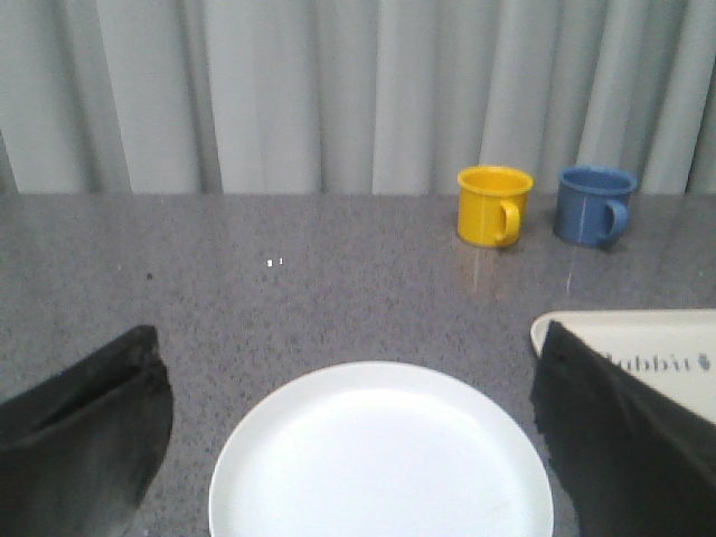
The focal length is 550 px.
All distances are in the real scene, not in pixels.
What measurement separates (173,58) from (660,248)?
58.4 centimetres

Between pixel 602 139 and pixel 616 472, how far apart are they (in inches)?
26.63

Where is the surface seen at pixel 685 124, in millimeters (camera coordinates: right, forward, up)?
(396, 672, 144)

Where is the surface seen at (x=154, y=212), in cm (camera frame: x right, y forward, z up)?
(-24.9, 67.3, 3.9)

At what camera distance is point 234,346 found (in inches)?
17.57

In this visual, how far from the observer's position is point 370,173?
28.51 inches

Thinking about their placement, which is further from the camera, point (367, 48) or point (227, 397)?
point (367, 48)

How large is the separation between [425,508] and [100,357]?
283 mm

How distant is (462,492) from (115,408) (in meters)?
0.291

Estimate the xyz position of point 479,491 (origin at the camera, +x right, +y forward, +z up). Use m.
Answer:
(0.071, 0.326, -0.146)

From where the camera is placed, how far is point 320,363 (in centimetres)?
42.9

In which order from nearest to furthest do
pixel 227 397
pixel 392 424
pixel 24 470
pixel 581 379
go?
pixel 24 470
pixel 581 379
pixel 392 424
pixel 227 397

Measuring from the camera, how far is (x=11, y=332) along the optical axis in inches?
18.14

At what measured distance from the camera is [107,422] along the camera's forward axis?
0.078m

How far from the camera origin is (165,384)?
0.094 metres

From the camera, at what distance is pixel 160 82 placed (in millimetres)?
655

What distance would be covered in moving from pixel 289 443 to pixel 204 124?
472 millimetres

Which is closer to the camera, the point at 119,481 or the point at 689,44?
the point at 119,481

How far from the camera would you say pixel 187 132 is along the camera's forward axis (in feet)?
2.270

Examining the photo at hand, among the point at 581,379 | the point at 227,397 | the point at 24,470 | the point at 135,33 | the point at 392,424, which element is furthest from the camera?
the point at 135,33

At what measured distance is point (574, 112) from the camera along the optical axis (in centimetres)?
68.6

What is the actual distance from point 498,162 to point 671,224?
0.210 metres
